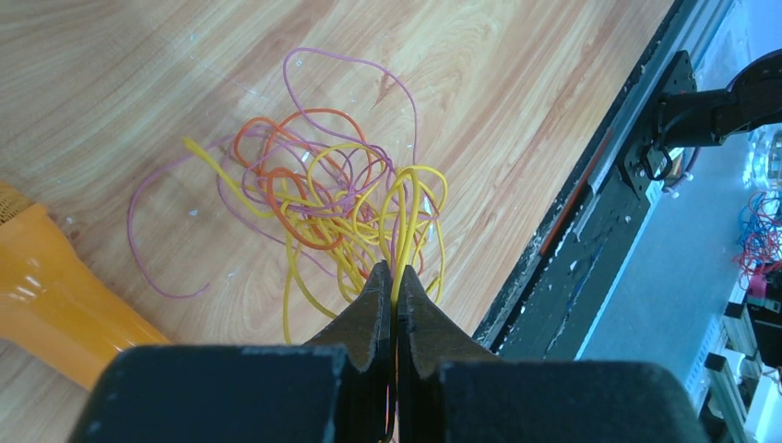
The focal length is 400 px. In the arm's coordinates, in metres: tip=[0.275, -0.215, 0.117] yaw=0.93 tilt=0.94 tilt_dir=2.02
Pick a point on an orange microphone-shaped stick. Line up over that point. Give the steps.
Orange microphone-shaped stick: pixel (66, 318)
Where the gripper would land: (294, 237)
Gap right in the picture ≈ -0.106 m
Gap up in the picture ≈ -0.023 m
Picture right, in the arm's axes = (cos(yaw), sin(yaw)) = (cos(0.93), sin(0.93)) = (0.598, 0.802)
Picture up, in the arm's axes = (-sin(yaw), cos(yaw)) = (-0.802, 0.598)
Move = gap right × picture right + gap up × picture up = -0.106 × (0.598, 0.802) + (-0.023) × (-0.802, 0.598) = (-0.045, -0.099) m
New position = tip + move = (0.275, -0.215) + (-0.045, -0.099) = (0.230, -0.314) m
Distance to move = √((-0.045)² + (-0.099)²) = 0.109 m
Lined up already (within 0.02 m)? 0.109 ≥ 0.02, so no
